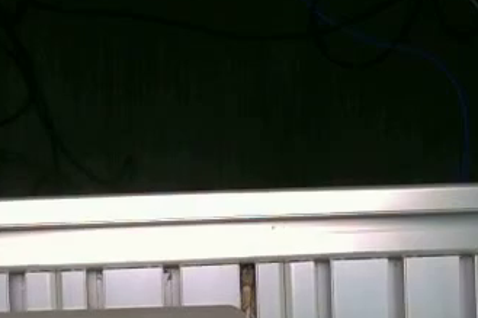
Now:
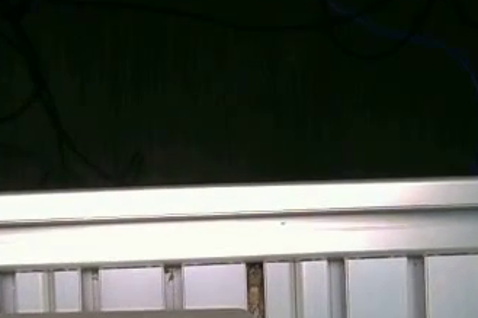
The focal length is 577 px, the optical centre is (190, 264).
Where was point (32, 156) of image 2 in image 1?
[26, 161]
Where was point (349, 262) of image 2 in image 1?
[334, 263]
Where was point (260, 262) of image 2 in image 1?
[252, 263]
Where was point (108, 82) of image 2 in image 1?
[101, 88]
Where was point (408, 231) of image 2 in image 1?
[391, 234]
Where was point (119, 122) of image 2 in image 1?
[112, 128]
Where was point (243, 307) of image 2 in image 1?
[236, 304]
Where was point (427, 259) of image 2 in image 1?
[406, 260]
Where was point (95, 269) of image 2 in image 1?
[99, 269]
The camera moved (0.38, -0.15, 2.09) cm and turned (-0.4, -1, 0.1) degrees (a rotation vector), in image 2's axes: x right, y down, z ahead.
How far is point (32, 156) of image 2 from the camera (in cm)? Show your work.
Match in image 1: (26, 161)
Lens distortion: small
Without the rotation = (26, 161) rotated by (0.4, 1, -0.1) degrees = (36, 158)
Parallax in x = 36 - 32 = 4 px, too small to triangulate
Depth ~ 108.8 cm
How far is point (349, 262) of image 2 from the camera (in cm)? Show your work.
Match in image 1: (334, 263)
Lens distortion: small
Without the rotation = (334, 263) rotated by (0.4, 1, -0.1) degrees = (345, 259)
Parallax in x = 345 - 349 = -4 px, too small to triangulate
Depth ~ 28.0 cm
